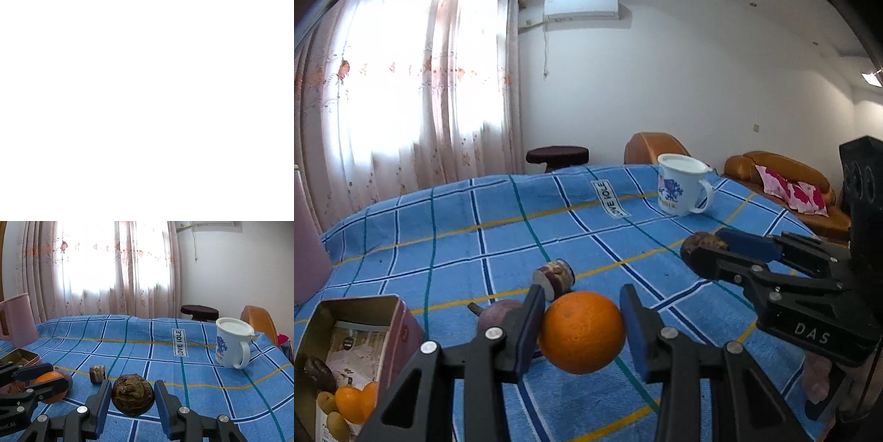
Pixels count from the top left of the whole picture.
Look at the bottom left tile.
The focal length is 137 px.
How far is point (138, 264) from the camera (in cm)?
149.4
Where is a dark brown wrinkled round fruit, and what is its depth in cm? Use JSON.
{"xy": [133, 396], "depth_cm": 10.8}
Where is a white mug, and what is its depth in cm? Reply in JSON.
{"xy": [231, 344], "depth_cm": 23.3}
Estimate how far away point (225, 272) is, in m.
1.60
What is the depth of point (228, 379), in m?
0.23
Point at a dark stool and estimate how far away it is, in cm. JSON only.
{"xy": [199, 312], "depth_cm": 173.3}
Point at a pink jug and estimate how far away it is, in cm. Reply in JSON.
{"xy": [15, 320], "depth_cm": 39.8}
